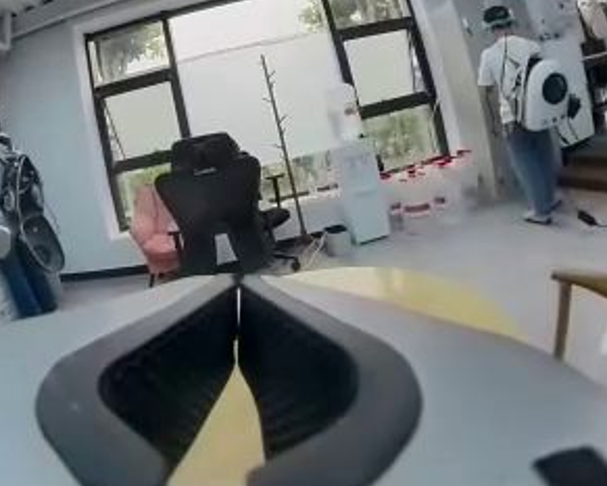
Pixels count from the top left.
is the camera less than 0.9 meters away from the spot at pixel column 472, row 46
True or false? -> False.
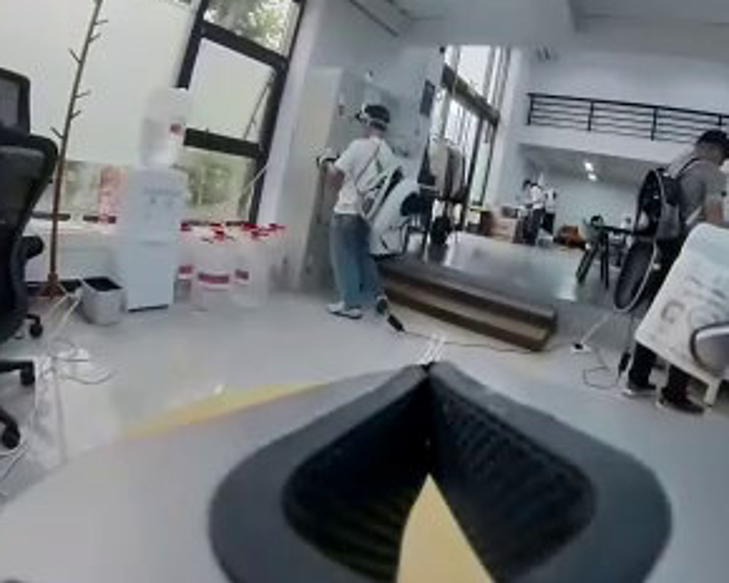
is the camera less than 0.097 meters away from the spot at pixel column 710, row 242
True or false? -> False.
